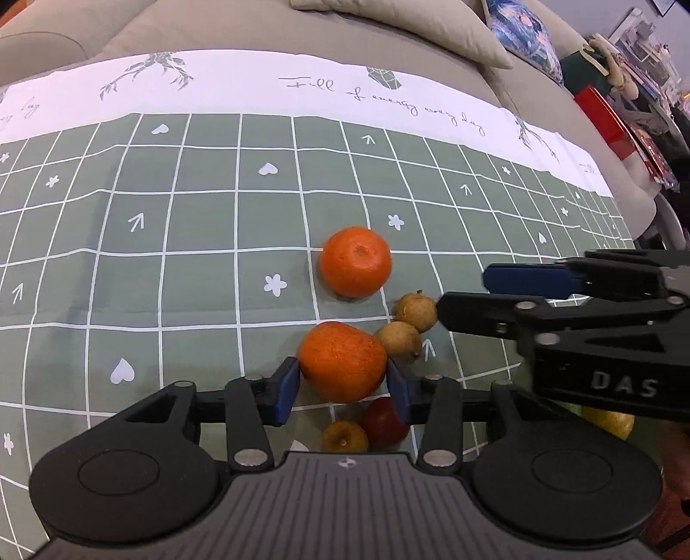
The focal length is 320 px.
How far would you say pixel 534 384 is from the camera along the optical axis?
8.6cm

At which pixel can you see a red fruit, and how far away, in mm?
(384,422), 155 mm

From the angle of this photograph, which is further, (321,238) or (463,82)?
(463,82)

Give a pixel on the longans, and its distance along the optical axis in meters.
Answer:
[401,340], 0.178 meters

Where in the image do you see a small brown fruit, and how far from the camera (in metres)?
(345, 435), 0.148 metres

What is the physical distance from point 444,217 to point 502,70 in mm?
589

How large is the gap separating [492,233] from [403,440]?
200mm

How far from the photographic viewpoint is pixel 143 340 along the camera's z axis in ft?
0.494

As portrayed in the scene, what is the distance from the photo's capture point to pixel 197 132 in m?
0.222

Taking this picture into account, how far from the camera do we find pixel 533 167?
14.69 inches

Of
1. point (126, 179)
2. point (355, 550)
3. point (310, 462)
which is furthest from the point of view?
point (126, 179)

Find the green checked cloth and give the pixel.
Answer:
(130, 280)

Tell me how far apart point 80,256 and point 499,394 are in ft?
0.764

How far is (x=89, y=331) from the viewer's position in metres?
0.139

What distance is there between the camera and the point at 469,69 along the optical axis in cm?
48.1

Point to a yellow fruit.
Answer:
[608,424]

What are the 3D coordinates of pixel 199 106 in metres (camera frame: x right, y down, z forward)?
(-0.133, -0.164, 0.236)

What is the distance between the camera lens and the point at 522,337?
0.100m

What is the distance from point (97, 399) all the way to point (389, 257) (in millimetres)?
188

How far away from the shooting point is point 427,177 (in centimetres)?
27.8

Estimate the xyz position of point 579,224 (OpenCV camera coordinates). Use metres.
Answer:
(0.324, -0.089, 0.358)

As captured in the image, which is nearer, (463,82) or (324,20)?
(324,20)
